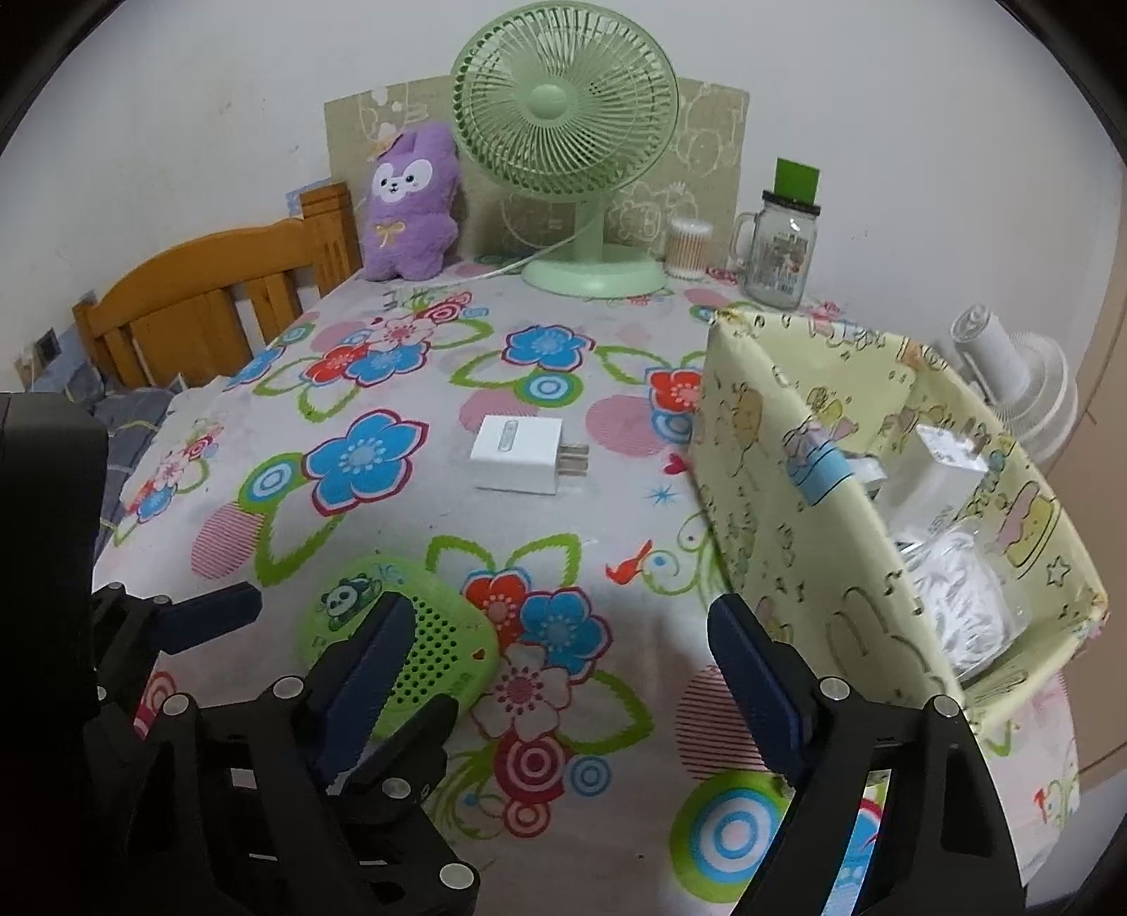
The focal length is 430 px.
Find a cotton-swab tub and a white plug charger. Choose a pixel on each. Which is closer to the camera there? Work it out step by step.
Cotton-swab tub: at (687, 247), depth ≈ 46.1 cm
White plug charger: at (522, 455), depth ≈ 21.9 cm
Comparison: 21.9 < 46.1
Closer: white plug charger
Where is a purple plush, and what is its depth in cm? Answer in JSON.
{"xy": [413, 205], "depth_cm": 42.5}
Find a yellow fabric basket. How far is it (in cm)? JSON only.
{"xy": [775, 494], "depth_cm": 13.9}
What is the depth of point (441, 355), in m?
0.341
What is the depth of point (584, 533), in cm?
21.5
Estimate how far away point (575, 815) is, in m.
0.123
